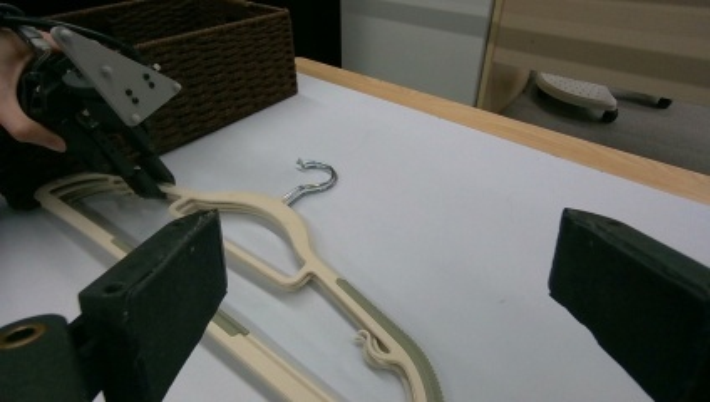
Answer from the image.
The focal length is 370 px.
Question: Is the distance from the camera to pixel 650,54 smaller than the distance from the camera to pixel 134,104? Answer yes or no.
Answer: No

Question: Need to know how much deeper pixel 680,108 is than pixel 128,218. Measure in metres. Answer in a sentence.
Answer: Pixel 680,108 sits deeper in the scene than pixel 128,218, by 1.353 m.

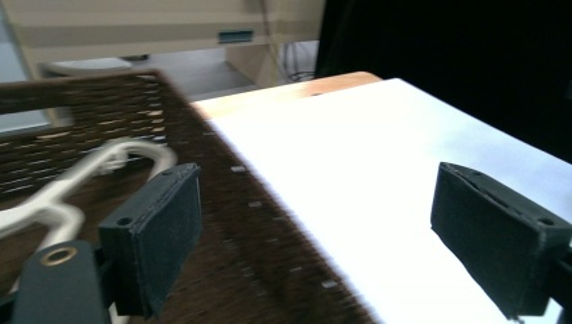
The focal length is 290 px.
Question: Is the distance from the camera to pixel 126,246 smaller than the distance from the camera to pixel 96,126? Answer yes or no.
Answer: Yes

